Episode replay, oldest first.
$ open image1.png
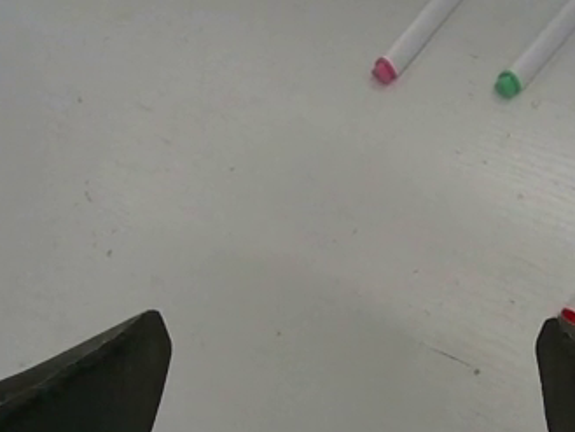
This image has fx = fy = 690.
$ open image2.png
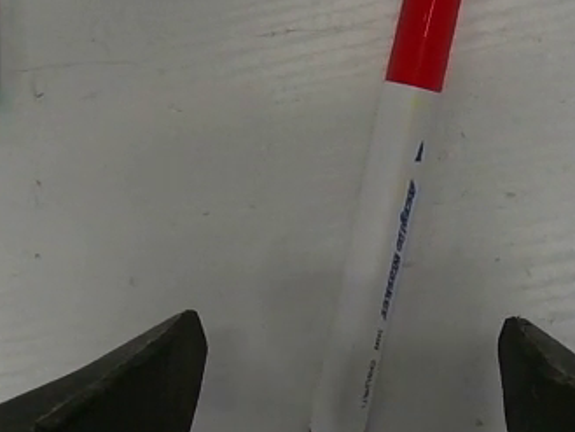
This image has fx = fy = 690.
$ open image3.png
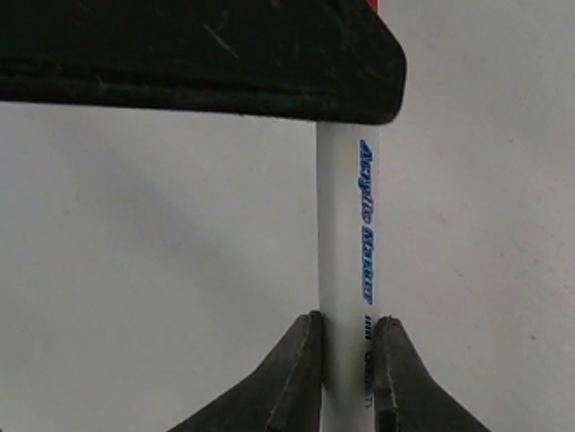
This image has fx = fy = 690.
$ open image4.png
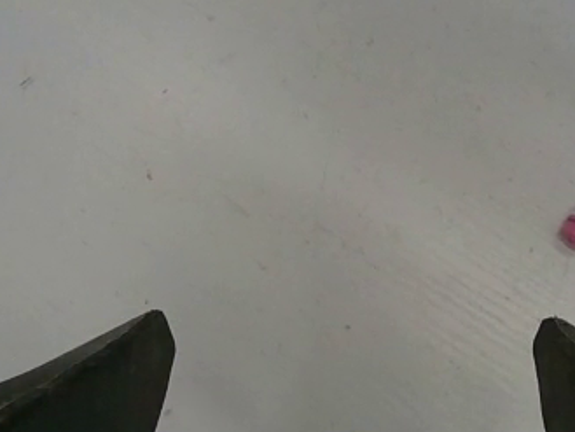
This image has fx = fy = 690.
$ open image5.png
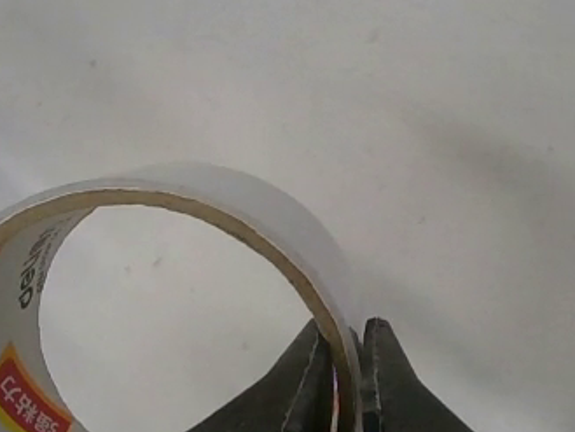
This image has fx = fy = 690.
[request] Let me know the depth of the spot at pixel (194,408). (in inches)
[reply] 12.7
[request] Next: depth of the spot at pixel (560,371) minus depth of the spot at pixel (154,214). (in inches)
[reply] -4.6
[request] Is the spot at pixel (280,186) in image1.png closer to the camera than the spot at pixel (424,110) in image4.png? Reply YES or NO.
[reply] NO
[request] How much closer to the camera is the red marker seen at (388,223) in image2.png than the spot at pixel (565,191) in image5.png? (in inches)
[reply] 3.9
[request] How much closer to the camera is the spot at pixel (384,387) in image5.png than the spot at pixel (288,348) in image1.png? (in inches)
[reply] 8.3
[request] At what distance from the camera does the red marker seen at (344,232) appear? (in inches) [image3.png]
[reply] 5.4
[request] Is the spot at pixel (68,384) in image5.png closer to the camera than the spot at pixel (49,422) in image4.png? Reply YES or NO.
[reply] NO
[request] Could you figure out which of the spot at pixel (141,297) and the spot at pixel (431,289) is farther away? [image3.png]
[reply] spot at pixel (141,297)
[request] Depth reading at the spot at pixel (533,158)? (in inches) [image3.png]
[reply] 10.7
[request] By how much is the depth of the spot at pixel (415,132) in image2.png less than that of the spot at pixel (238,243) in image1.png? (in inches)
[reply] 7.2
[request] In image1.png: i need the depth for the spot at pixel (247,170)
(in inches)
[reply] 13.6
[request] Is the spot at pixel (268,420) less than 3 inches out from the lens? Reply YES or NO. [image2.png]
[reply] NO
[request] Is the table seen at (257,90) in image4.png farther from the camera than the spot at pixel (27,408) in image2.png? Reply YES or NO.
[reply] YES
